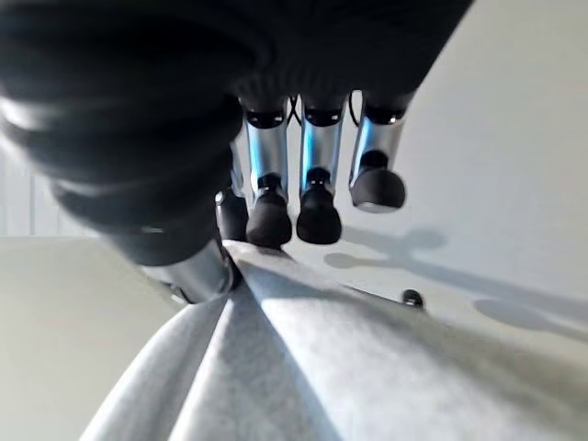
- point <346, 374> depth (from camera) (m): 0.067
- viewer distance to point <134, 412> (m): 0.076
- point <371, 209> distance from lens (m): 0.127
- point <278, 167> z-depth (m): 0.147
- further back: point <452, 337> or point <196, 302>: point <196, 302>
